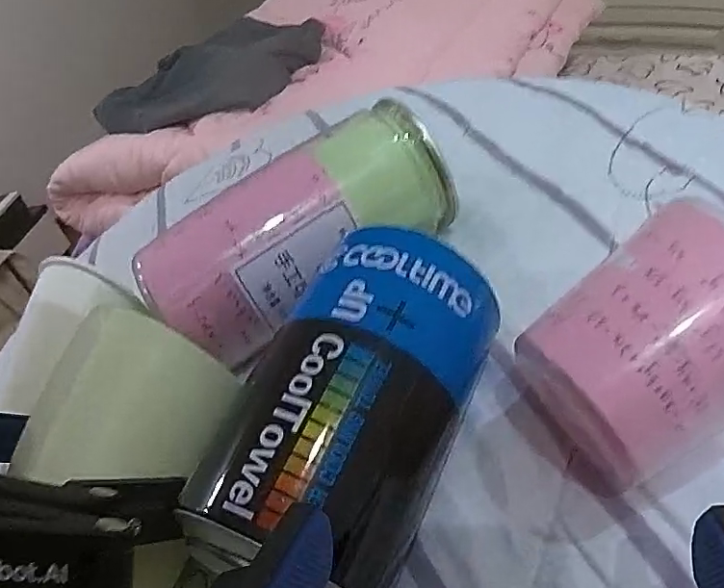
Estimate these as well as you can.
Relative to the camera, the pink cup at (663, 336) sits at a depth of 133 mm.
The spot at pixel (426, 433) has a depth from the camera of 157 mm.
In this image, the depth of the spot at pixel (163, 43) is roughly 2859 mm.
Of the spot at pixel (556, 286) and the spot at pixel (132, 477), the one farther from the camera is the spot at pixel (556, 286).
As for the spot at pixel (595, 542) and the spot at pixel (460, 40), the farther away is the spot at pixel (460, 40).
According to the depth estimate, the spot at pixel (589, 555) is 146 mm from the camera.
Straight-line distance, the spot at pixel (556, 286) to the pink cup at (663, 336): 94 mm.
